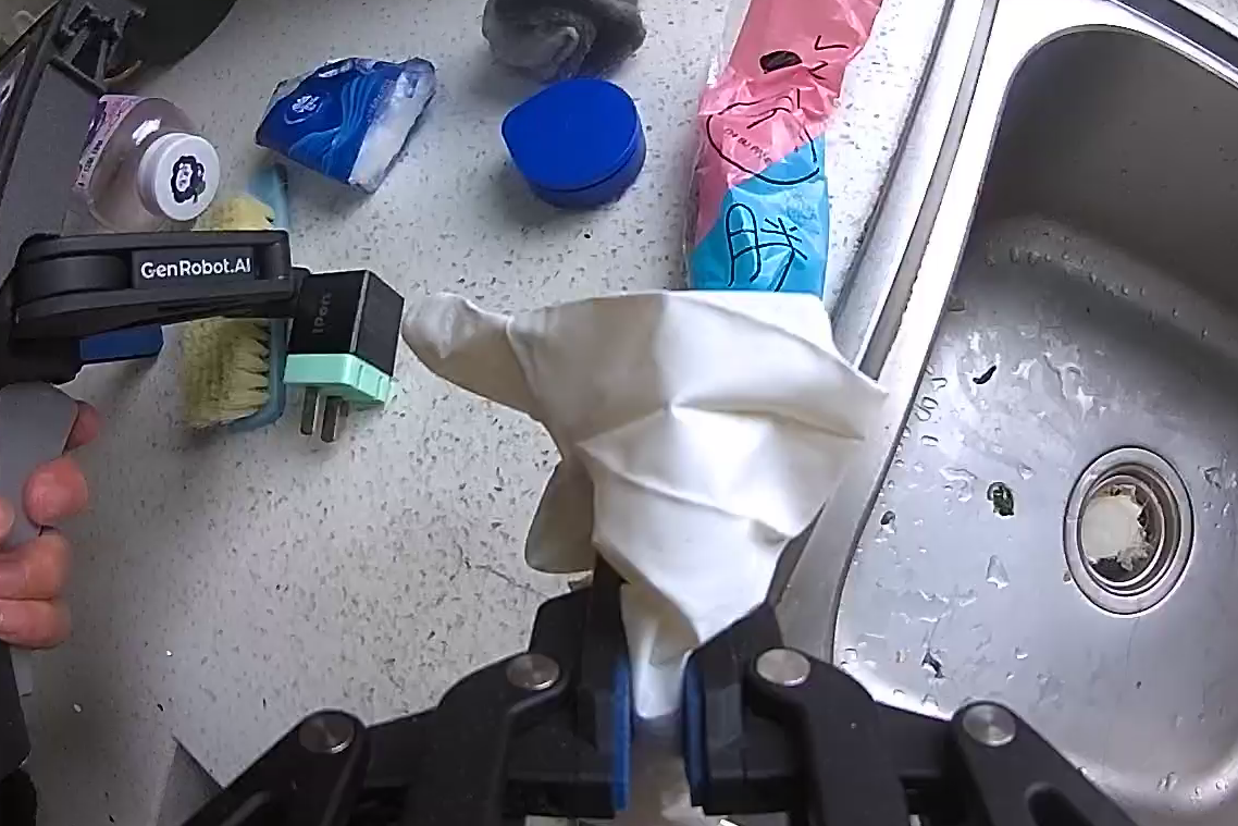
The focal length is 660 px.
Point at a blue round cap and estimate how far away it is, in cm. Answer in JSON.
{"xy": [576, 139], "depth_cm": 19.6}
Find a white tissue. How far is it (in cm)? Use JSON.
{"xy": [708, 419], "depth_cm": 9.3}
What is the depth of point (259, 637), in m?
0.192
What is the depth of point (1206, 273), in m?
0.313
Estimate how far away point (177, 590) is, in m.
0.199
